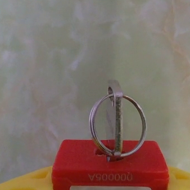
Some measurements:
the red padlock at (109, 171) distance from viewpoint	2.8in
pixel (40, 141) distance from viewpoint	6.4in
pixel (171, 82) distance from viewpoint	4.8in
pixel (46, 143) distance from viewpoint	6.3in
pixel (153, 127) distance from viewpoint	5.0in
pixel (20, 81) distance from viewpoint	6.7in
